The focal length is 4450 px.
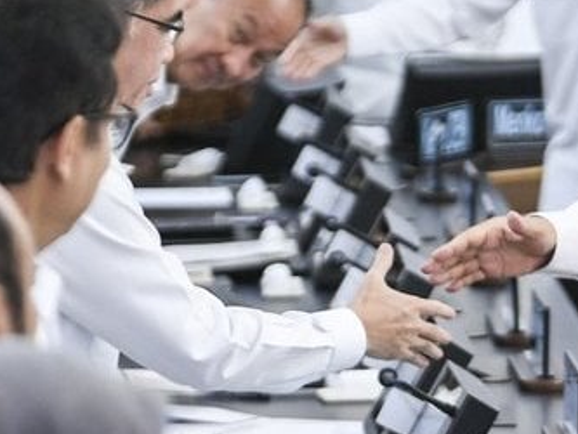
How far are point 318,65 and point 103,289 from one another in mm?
3366

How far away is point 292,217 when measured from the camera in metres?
8.58

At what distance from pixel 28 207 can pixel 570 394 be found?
2.45 metres

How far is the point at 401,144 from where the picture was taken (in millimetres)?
9432

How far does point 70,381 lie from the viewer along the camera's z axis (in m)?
2.39

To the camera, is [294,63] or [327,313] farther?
[294,63]

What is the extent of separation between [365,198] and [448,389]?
2.33 metres

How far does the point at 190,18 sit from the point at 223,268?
474 millimetres

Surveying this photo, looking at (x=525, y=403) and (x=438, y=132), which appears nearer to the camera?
(x=525, y=403)

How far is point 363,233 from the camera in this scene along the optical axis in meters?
7.87

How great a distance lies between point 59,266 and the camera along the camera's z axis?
17.4 feet

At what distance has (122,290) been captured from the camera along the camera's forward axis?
5340 millimetres

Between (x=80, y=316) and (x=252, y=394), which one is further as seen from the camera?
(x=252, y=394)

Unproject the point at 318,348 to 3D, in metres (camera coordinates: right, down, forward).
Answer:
(0.04, 0.17, 5.64)

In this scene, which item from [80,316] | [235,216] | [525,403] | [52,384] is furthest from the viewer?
[235,216]

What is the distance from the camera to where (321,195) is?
26.7 feet

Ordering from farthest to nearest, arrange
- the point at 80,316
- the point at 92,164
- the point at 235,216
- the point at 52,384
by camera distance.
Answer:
1. the point at 235,216
2. the point at 80,316
3. the point at 92,164
4. the point at 52,384

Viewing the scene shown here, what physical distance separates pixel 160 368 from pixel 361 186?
263 cm

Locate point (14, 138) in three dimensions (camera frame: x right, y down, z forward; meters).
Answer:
(-0.22, -0.06, 3.55)

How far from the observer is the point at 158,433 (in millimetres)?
2498

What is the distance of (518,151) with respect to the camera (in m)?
9.74

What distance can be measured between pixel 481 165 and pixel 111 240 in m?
4.54

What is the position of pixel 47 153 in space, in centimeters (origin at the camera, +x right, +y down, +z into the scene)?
(-19, -5, 360)
